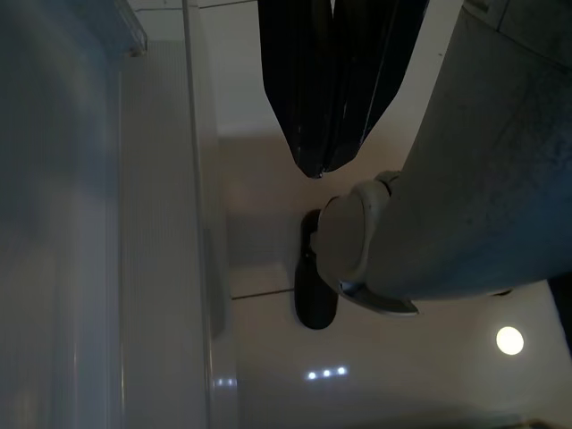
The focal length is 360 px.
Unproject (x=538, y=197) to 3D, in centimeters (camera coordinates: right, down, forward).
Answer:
(9.1, -0.8, 12.7)

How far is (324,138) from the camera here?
84mm

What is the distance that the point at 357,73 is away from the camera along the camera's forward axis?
2.77 inches

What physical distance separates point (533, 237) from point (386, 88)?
0.106 metres

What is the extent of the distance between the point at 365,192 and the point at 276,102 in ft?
0.645

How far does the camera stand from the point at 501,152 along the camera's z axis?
129 mm

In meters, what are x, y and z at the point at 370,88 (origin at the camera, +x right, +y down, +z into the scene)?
(0.017, -0.027, 0.073)

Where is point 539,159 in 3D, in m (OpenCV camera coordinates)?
(0.086, -0.021, 0.119)

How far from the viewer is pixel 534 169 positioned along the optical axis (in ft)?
0.399

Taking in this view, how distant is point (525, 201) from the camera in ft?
0.429

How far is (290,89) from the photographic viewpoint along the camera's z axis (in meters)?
0.072

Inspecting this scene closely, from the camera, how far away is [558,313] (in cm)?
58.7

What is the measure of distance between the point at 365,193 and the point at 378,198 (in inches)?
0.41

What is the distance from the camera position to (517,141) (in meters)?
0.123

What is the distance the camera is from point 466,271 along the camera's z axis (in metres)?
0.170
